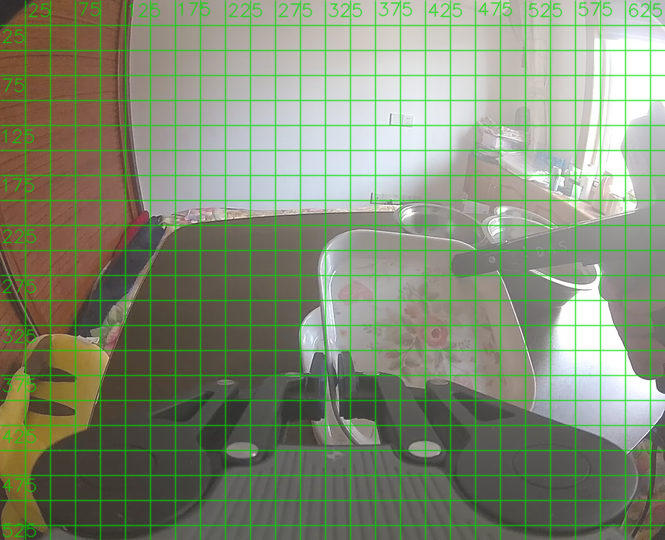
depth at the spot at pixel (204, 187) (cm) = 185.1
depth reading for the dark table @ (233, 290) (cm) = 30.1
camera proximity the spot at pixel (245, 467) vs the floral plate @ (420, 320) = spot at pixel (245, 467)
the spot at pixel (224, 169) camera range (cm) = 181.0
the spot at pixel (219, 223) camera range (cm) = 42.8
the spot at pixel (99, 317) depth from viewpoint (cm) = 58.6
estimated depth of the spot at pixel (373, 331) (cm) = 18.3
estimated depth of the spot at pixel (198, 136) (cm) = 164.7
